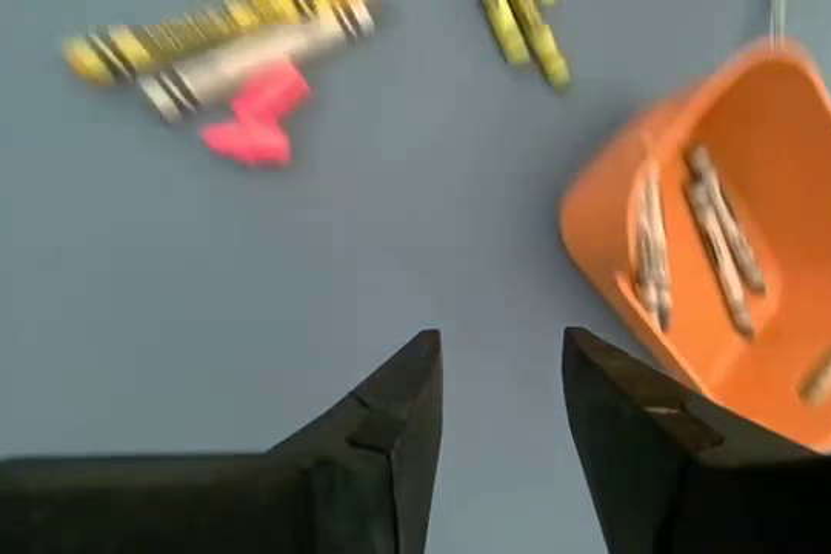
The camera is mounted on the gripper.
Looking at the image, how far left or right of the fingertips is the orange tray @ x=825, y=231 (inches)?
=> It's 6.3 inches to the right.
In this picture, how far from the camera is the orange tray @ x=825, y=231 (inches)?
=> Estimated at 9.0 inches.
